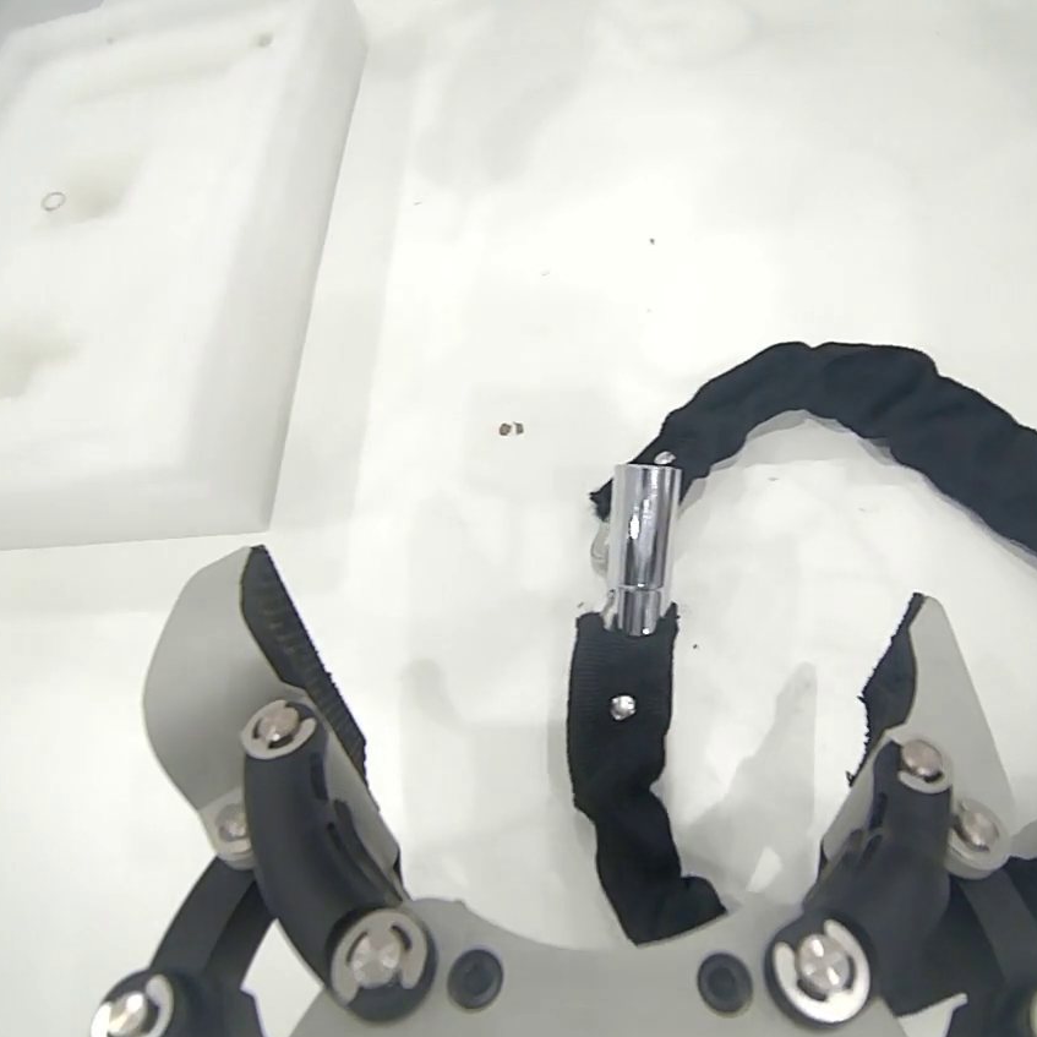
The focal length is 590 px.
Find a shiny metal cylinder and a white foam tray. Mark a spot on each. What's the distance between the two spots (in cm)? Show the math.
Shiny metal cylinder: at (645, 492), depth: about 16.3 cm
White foam tray: at (85, 287), depth: about 22.3 cm
Offset across the image: about 24.0 cm
Depth offset = 22.3 - 16.3 = 6.0 cm
Straight-line distance = sqrt(offset across the image^2 + depth offset^2) = sqrt(24.0^2 + 6.0^2) = 24.7 cm
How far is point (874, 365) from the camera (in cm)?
19.4
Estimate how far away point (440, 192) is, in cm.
26.7
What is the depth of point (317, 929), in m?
0.064
